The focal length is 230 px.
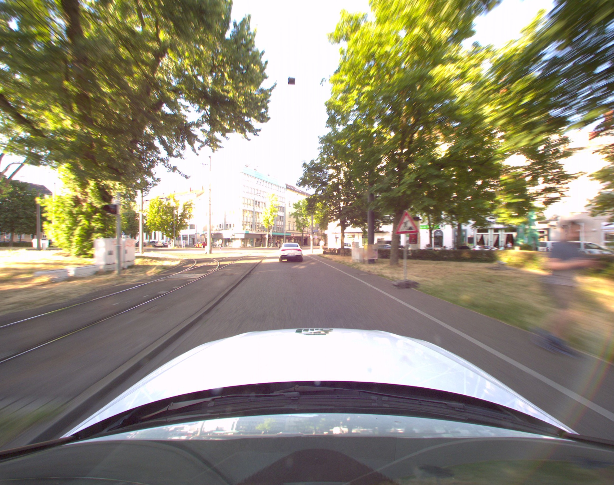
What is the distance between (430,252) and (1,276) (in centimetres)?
2018

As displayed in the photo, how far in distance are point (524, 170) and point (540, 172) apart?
138cm

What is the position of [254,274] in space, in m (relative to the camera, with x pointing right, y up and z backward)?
(-2.71, -1.56, -11.01)

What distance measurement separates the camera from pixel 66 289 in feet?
20.9

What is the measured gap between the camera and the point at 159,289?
7.18 metres

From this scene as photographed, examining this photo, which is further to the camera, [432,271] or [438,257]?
[438,257]

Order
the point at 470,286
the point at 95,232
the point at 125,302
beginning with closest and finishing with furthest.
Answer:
the point at 125,302
the point at 470,286
the point at 95,232

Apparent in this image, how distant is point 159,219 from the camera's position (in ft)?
148

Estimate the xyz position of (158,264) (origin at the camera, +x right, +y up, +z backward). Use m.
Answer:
(-8.41, -1.29, -12.67)

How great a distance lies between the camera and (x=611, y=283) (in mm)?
6821

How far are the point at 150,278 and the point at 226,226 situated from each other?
51.4 meters

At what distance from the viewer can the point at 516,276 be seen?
8.01m

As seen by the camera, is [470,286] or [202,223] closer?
[470,286]

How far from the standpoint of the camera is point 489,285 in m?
6.81

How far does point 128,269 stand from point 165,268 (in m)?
1.49

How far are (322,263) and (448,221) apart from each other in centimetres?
1393

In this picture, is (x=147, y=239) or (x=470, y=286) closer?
(x=470, y=286)

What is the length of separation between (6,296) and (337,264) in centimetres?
1323

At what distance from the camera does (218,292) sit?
6.80 meters

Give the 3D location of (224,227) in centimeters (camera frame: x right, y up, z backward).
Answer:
(-2169, 328, -5768)

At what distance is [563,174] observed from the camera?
27.0ft

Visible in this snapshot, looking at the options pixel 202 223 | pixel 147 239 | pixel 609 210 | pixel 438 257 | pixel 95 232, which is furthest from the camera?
pixel 147 239

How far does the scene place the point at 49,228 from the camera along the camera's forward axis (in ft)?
37.2
